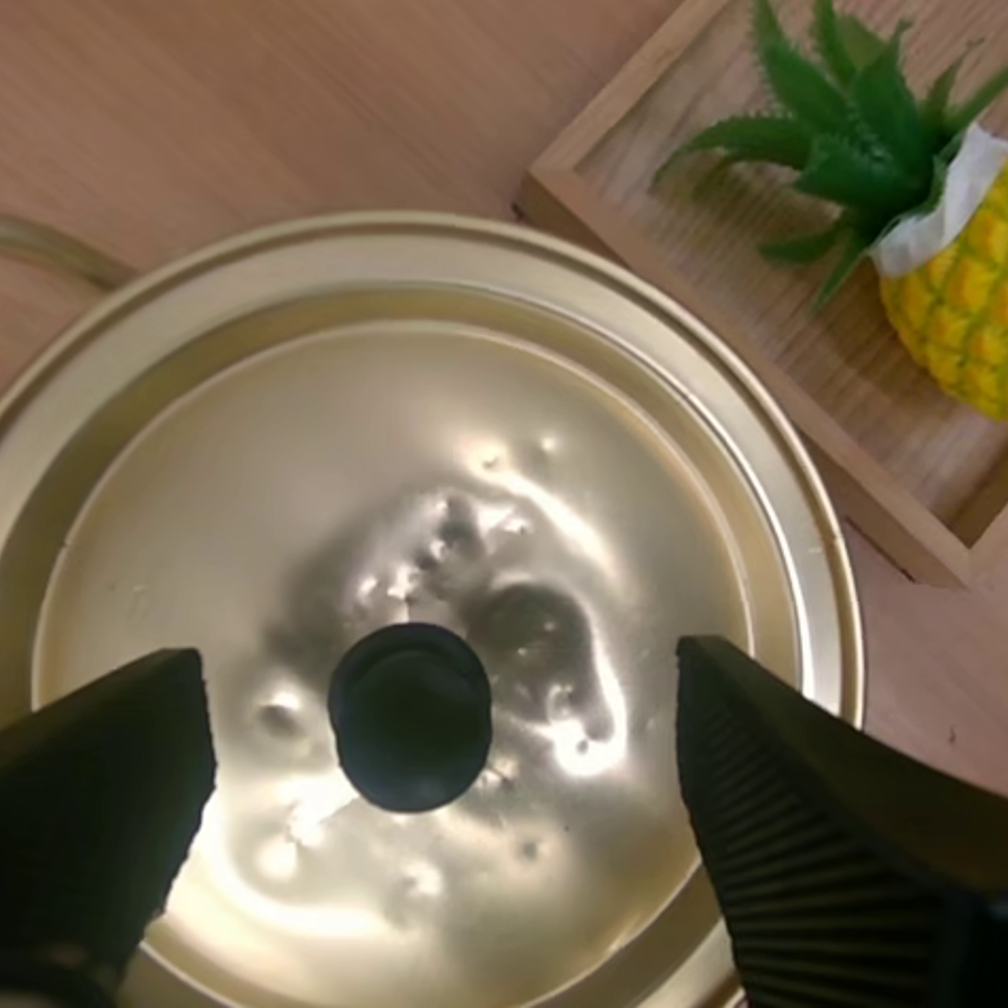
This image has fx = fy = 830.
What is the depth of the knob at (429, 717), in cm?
12.4
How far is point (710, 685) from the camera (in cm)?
10.7
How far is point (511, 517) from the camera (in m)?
0.15
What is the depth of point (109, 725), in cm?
9.3
